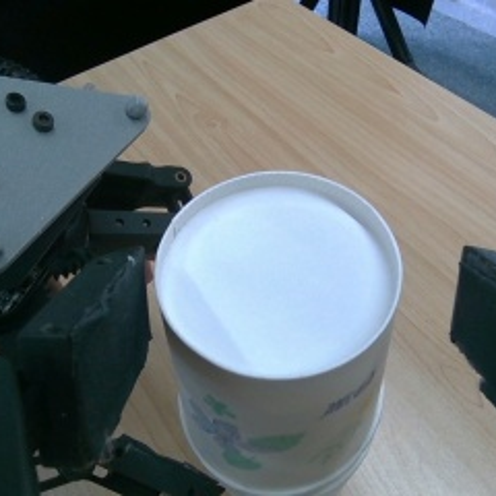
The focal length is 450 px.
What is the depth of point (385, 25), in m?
1.366
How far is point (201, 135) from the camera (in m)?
0.413
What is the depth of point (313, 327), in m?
0.109
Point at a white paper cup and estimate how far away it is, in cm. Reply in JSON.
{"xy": [280, 263], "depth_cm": 12.0}
